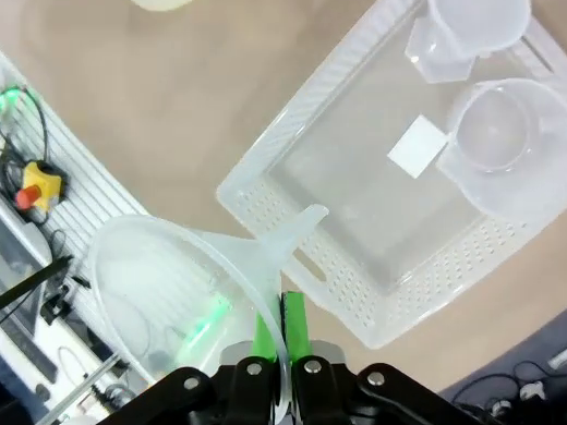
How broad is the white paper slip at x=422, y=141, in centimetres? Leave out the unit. 3.7
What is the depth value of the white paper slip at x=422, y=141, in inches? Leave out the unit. 13.7
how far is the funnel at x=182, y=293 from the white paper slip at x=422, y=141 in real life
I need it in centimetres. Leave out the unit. 27.6
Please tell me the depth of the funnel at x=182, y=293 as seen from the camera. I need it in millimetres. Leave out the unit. 172
